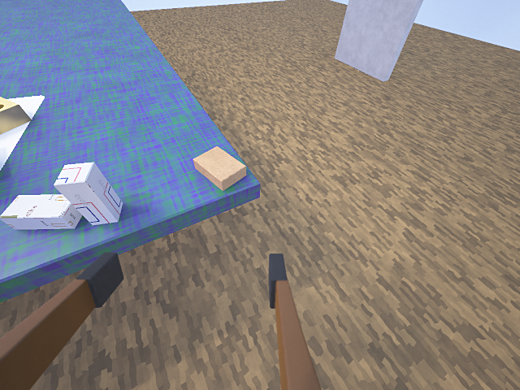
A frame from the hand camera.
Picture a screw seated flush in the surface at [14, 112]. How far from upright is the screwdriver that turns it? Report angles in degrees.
90

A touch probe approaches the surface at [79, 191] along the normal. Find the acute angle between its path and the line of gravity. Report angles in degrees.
90

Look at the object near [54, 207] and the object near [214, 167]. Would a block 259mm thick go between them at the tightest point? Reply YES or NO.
NO

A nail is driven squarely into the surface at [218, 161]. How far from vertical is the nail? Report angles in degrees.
0

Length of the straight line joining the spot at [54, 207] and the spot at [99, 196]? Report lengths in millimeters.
53

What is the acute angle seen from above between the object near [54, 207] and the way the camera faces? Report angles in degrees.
86

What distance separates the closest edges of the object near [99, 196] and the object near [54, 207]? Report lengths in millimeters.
12

